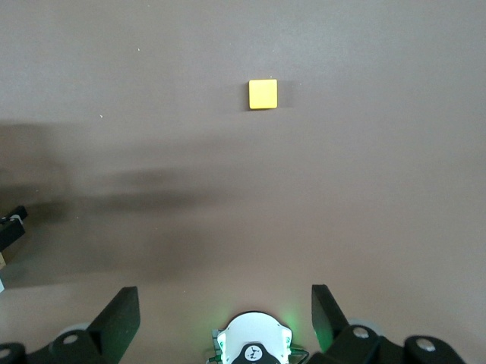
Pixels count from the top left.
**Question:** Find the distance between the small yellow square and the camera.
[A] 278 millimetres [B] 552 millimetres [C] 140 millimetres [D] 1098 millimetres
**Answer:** [B]

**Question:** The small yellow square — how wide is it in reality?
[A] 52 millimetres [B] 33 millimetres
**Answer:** [A]

